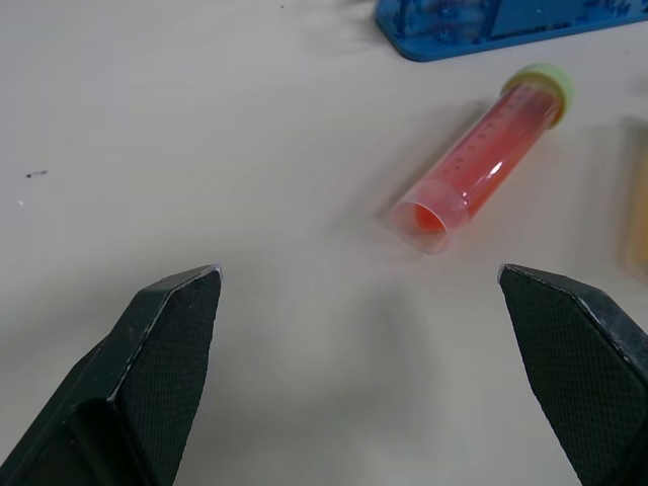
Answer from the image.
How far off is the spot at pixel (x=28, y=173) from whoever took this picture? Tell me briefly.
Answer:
7.9 in, roughly.
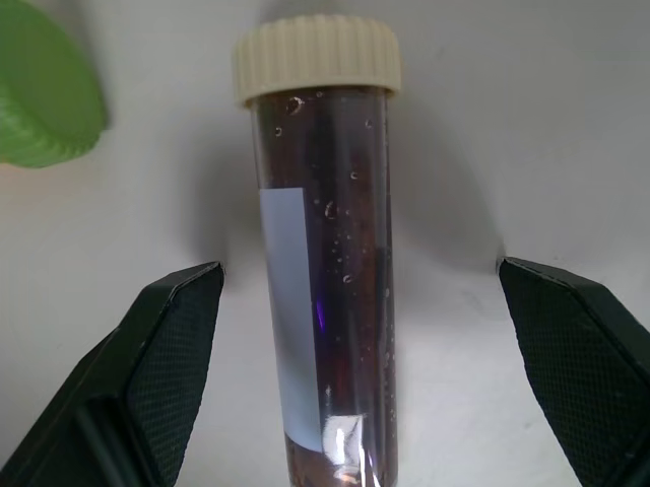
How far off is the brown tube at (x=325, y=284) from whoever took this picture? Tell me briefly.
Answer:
3.2 in, roughly.
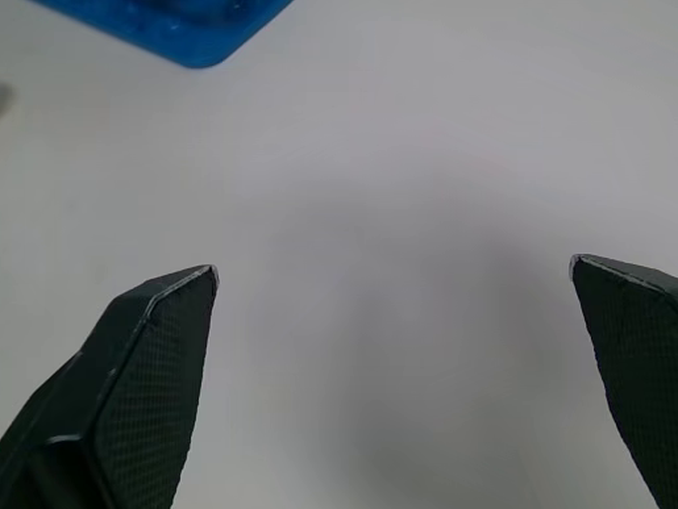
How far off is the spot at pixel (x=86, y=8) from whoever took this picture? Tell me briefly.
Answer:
11.3 in, roughly.
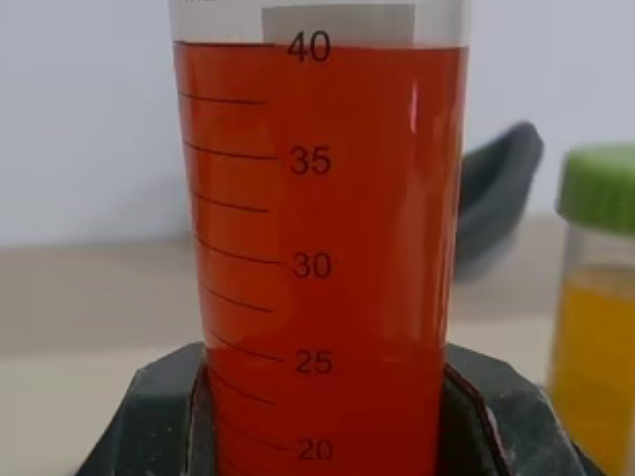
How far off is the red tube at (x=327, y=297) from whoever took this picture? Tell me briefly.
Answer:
2.9 in, roughly.
